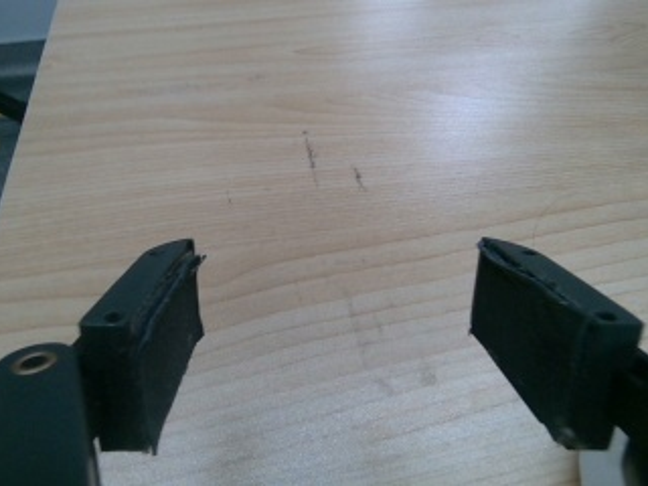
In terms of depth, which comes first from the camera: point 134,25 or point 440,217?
Point 440,217.
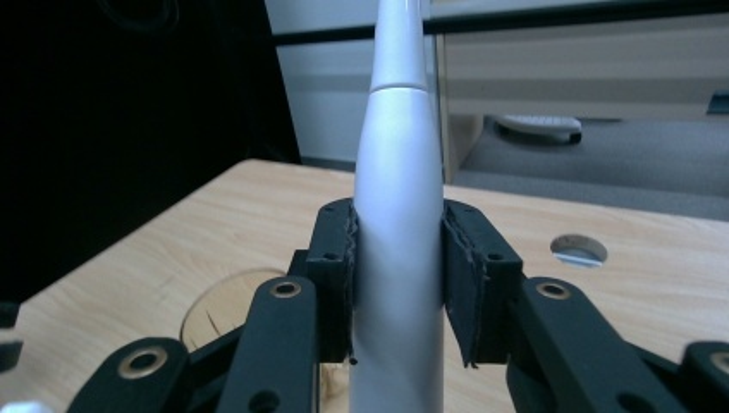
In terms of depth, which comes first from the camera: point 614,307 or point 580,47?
Point 614,307.
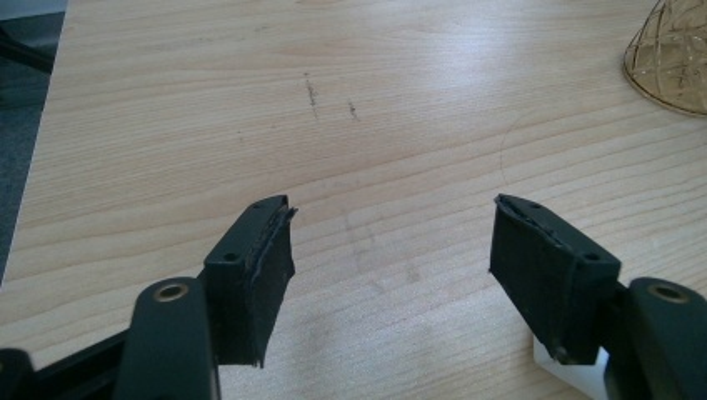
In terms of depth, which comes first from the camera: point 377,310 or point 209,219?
Point 377,310.
